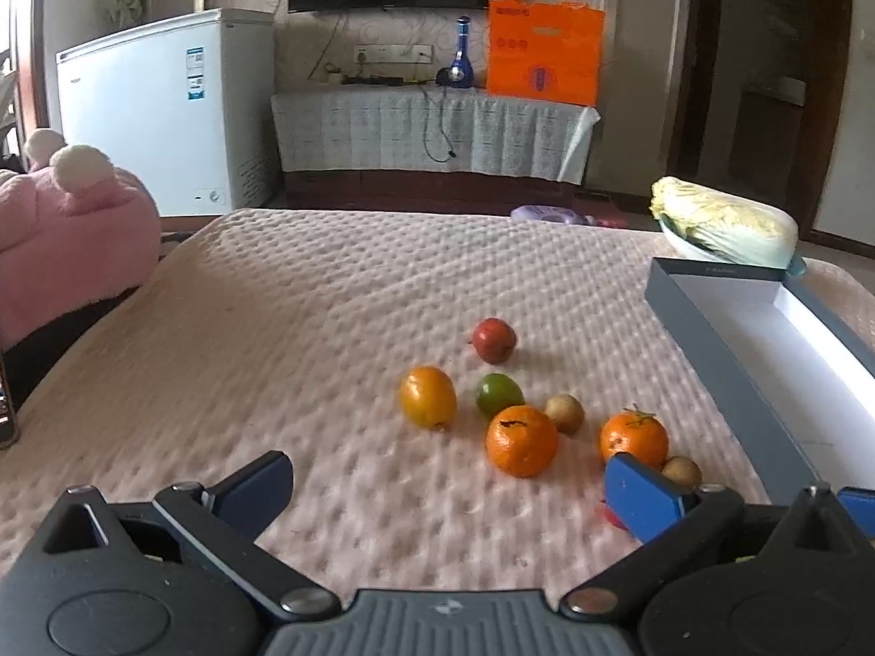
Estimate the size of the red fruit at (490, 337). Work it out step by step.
Actual span ≈ 3.1 cm
Opposite edges: (478, 325), (509, 356)
Span in the image = √((509 - 478)² + (356 - 325)²) = 44 px
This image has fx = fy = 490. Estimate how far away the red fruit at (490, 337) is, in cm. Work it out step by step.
Distance from the camera = focal length · actual span / span in the image = 490 · 3.1 / 44 = 34.5 cm
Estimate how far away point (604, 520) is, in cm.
23.6
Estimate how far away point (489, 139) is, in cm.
170.0
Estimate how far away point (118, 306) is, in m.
0.360
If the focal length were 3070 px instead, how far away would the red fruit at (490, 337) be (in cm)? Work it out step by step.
Distance from the camera = focal length · actual span / span in the image = 3070 · 3.1 / 44 = 216.3 cm
